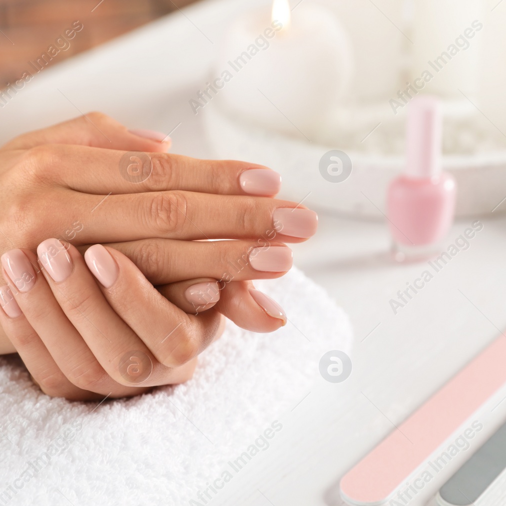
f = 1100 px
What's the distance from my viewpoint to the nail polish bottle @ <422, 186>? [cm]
59.6

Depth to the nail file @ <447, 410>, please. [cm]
50.9

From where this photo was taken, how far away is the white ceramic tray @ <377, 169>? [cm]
63.0

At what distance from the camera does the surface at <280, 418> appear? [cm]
51.2

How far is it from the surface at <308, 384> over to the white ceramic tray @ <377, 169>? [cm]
16.1

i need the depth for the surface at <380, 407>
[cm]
51.7

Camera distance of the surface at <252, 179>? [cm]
49.2

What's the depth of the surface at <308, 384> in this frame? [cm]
52.3

